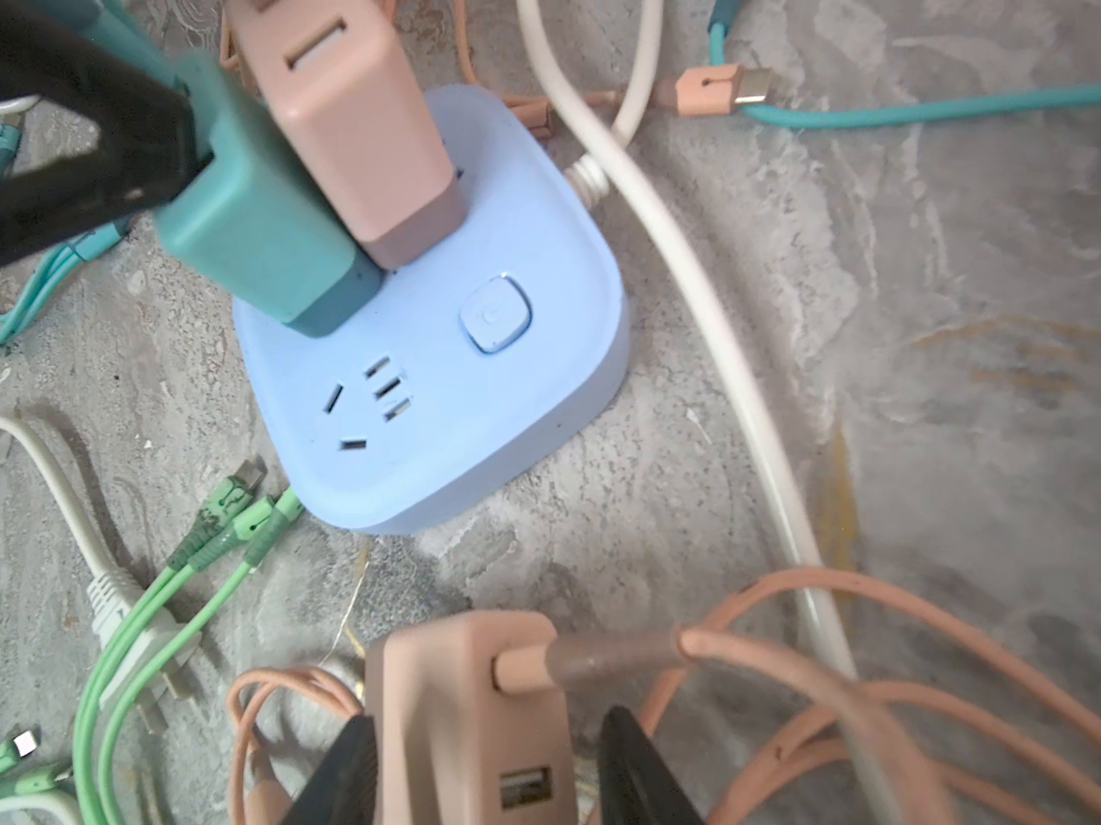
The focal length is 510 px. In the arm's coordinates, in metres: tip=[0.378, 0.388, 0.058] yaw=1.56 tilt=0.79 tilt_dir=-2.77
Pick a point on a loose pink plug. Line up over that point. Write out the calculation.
Loose pink plug: at (469, 793)
Going straight down, the gripper lands at: (471, 740)
Error right in the image ≈ 0.002 m
Error up in the image ≈ -0.007 m
Image right, in the arm's axes = (cos(yaw), sin(yaw)) = (cos(1.56), sin(1.56)) = (0.011, 1.000)
Image up, in the arm's axes = (-sin(yaw), cos(yaw)) = (-1.000, 0.011)
Move = error right × image right + error up × image up = 0.002 × (0.011, 1.000) + (-0.007) × (-1.000, 0.011) = (0.007, 0.002) m
Target = tip + move = (0.378, 0.388) + (0.007, 0.002) = (0.385, 0.390) m
Distance to move = √(0.007² + 0.002²) = 0.007 m
Lined up already (within 0.02 m)? 0.007 < 0.02, so yes
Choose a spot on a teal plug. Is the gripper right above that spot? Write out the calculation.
Teal plug: at (255, 237)
Going straight down, the gripper lands at: (471, 740)
Error right in the image ≈ -0.034 m
Error up in the image ≈ 0.088 m
Image right, in the arm's axes = (cos(yaw), sin(yaw)) = (cos(1.56), sin(1.56)) = (0.011, 1.000)
Image up, in the arm's axes = (-sin(yaw), cos(yaw)) = (-1.000, 0.011)
Move = error right × image right + error up × image up = -0.034 × (0.011, 1.000) + 0.088 × (-1.000, 0.011) = (-0.088, -0.033) m
Target = tip + move = (0.378, 0.388) + (-0.088, -0.033) = (0.290, 0.355) m
Distance to move = √((-0.088)² + (-0.033)²) = 0.094 m
Lined up (within 0.02 m)? 0.094 ≥ 0.02, so no
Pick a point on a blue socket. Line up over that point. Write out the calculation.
Blue socket: at (477, 413)
Going straight down, the gripper lands at: (471, 740)
Error right in the image ≈ -0.001 m
Error up in the image ≈ 0.061 m
Image right, in the arm's axes = (cos(yaw), sin(yaw)) = (cos(1.56), sin(1.56)) = (0.011, 1.000)
Image up, in the arm's axes = (-sin(yaw), cos(yaw)) = (-1.000, 0.011)
Move = error right × image right + error up × image up = -0.001 × (0.011, 1.000) + 0.061 × (-1.000, 0.011) = (-0.061, 0.000) m
Target = tip + move = (0.378, 0.388) + (-0.061, 0.000) = (0.317, 0.388) m
Distance to move = √((-0.061)² + 0.000²) = 0.061 m
Lined up already (within 0.02 m)? 0.061 ≥ 0.02, so no
